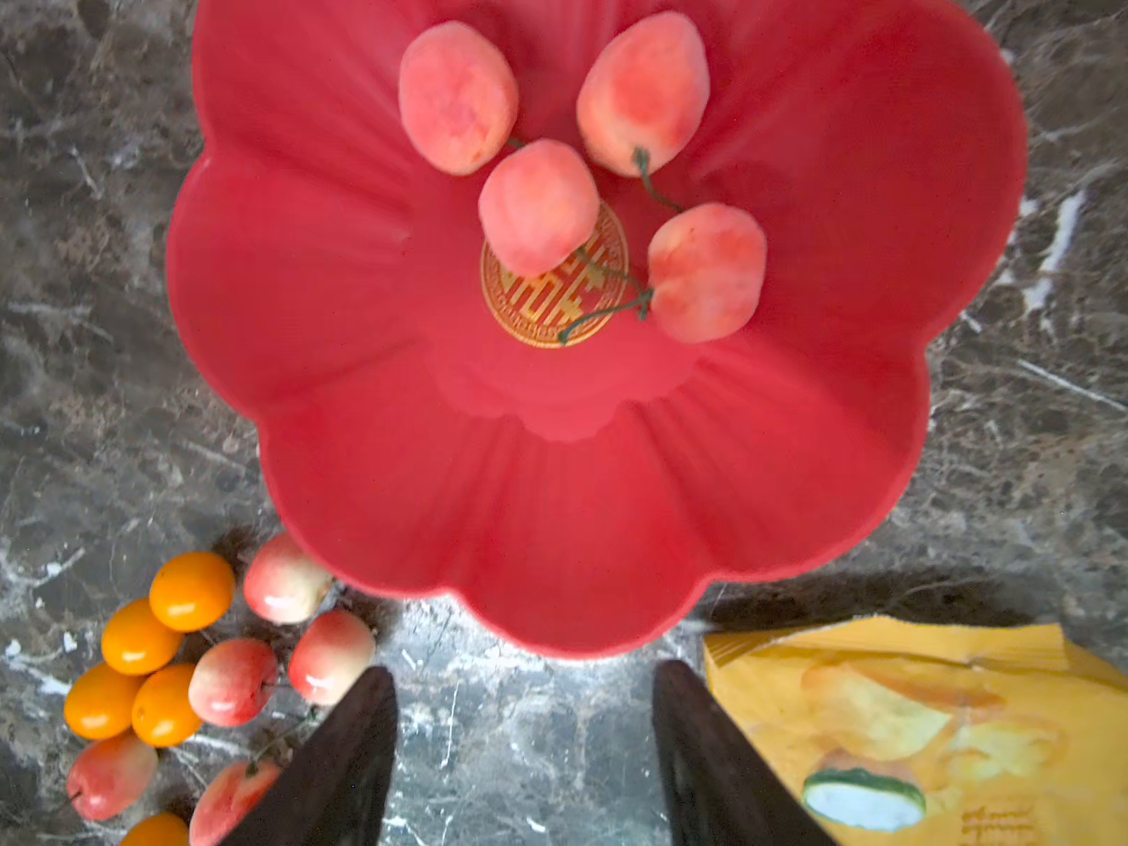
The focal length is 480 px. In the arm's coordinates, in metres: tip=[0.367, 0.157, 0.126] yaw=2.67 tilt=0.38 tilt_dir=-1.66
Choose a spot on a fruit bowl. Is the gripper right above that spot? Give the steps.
Fruit bowl: pixel (486, 465)
Spot straight below the gripper: (561, 539)
Error right in the picture ~ -0.032 m
Error up in the picture ~ 0.022 m
Picture right, in the arm's axes = (cos(yaw), sin(yaw)) = (cos(2.67), sin(2.67)) = (-0.891, 0.454)
Picture up, in the arm's axes = (-sin(yaw), cos(yaw)) = (-0.454, -0.891)
Move = error right * picture right + error up * picture up = -0.032 * (-0.891, 0.454) + 0.022 * (-0.454, -0.891) = (0.019, -0.034) m
Target = tip + move = (0.367, 0.157) + (0.019, -0.034) = (0.386, 0.123) m
Distance to move = sqrt(0.019**2 + (-0.034)**2) = 0.039 m
Lined up (within 0.02 m)? 0.039 >= 0.02, so no
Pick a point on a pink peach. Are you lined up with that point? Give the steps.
Pink peach: pixel (646, 86)
Spot straight below the gripper: (561, 539)
Error right in the picture ~ 0.025 m
Error up in the picture ~ 0.138 m
Picture right, in the arm's axes = (cos(yaw), sin(yaw)) = (cos(2.67), sin(2.67)) = (-0.891, 0.454)
Picture up, in the arm's axes = (-sin(yaw), cos(yaw)) = (-0.454, -0.891)
Move = error right * picture right + error up * picture up = 0.025 * (-0.891, 0.454) + 0.138 * (-0.454, -0.891) = (-0.085, -0.112) m
Target = tip + move = (0.367, 0.157) + (-0.085, -0.112) = (0.282, 0.045) m
Distance to move = sqrt((-0.085)**2 + (-0.112)**2) = 0.141 m
Lined up (within 0.02 m)? 0.141 >= 0.02, so no
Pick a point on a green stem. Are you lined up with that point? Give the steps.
Green stem: pixel (641, 154)
Spot straight below the gripper: (561, 539)
Error right in the picture ~ 0.024 m
Error up in the picture ~ 0.126 m
Picture right, in the arm's axes = (cos(yaw), sin(yaw)) = (cos(2.67), sin(2.67)) = (-0.891, 0.454)
Picture up, in the arm's axes = (-sin(yaw), cos(yaw)) = (-0.454, -0.891)
Move = error right * picture right + error up * picture up = 0.024 * (-0.891, 0.454) + 0.126 * (-0.454, -0.891) = (-0.079, -0.101) m
Target = tip + move = (0.367, 0.157) + (-0.079, -0.101) = (0.288, 0.056) m
Distance to move = sqrt((-0.079)**2 + (-0.101)**2) = 0.128 m
Lined up (within 0.02 m)? 0.128 >= 0.02, so no
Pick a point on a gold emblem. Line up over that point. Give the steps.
Gold emblem: pixel (534, 307)
Spot straight below the gripper: (561, 539)
Error right in the picture ~ -0.014 m
Error up in the picture ~ 0.083 m
Picture right, in the arm's axes = (cos(yaw), sin(yaw)) = (cos(2.67), sin(2.67)) = (-0.891, 0.454)
Picture up, in the arm's axes = (-sin(yaw), cos(yaw)) = (-0.454, -0.891)
Move = error right * picture right + error up * picture up = -0.014 * (-0.891, 0.454) + 0.083 * (-0.454, -0.891) = (-0.025, -0.080) m
Target = tip + move = (0.367, 0.157) + (-0.025, -0.080) = (0.342, 0.077) m
Distance to move = sqrt((-0.025)**2 + (-0.080)**2) = 0.084 m
Lined up already (within 0.02 m)? 0.084 >= 0.02, so no
